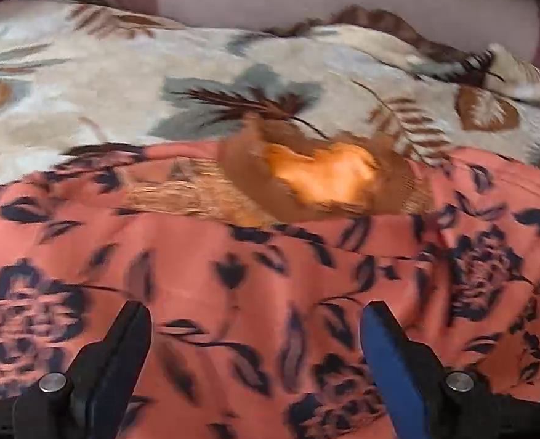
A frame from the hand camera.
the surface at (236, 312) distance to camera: 20 centimeters.
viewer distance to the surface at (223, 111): 31 centimeters.
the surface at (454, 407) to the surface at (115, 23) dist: 45 centimeters.
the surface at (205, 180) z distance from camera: 25 centimeters.
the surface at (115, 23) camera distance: 36 centimeters.
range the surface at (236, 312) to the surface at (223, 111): 19 centimeters.
